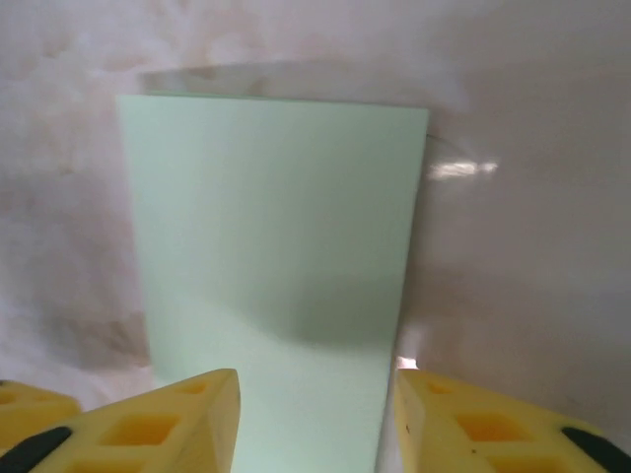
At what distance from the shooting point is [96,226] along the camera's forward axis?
15.2 cm

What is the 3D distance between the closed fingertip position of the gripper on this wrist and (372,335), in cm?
2.0

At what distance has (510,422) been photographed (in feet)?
0.224

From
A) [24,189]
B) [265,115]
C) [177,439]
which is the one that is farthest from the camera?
[24,189]

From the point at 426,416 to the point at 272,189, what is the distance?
2.66 inches

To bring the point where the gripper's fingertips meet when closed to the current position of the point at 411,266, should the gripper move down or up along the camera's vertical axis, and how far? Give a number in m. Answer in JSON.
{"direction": "up", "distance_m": 0.029}

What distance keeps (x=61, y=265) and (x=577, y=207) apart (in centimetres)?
19.2

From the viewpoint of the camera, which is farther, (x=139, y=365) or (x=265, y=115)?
(x=139, y=365)

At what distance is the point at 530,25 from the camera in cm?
7.1

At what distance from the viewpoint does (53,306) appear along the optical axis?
0.184 metres

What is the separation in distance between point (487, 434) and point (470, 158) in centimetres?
5.4

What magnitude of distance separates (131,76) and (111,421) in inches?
4.13

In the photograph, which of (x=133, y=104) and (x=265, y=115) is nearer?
(x=265, y=115)

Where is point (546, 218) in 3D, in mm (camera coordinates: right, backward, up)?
(46, -77, 5)

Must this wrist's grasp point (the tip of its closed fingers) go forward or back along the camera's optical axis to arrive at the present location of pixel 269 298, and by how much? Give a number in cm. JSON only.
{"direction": "forward", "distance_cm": 2.4}

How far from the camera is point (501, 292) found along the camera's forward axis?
0.278 feet

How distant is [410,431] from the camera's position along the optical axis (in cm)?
8.2

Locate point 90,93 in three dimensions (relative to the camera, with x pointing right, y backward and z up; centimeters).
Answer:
(-8.0, -13.5, 5.2)

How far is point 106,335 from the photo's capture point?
0.547 ft

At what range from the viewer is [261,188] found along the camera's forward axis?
4.30 inches

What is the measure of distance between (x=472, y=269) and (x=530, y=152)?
27mm

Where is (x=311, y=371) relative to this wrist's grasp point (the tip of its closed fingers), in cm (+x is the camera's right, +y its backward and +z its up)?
(-0.2, -2.3, -0.4)

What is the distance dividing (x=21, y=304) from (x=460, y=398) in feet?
0.728

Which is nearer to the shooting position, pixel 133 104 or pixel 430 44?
pixel 430 44

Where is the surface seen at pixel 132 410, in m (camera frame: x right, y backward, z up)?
(-0.033, -0.070, -0.031)

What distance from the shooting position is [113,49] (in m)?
0.125

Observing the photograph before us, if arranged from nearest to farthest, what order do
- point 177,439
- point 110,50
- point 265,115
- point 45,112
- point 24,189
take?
point 177,439 → point 265,115 → point 110,50 → point 45,112 → point 24,189
